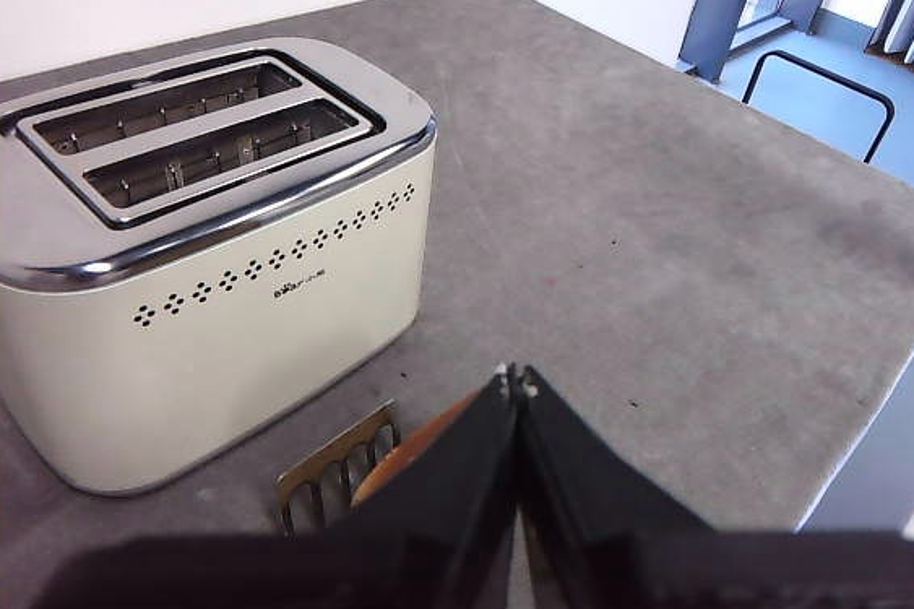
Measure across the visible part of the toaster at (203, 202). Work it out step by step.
Actual size: about 22.5 cm
Edges: (169, 59), (257, 429)
Size in pixels = sqrt((257 - 169)^2 + (429 - 59)^2) = 380 px
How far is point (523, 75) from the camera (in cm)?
91.0
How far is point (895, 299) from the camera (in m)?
0.672
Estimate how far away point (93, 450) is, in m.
0.368
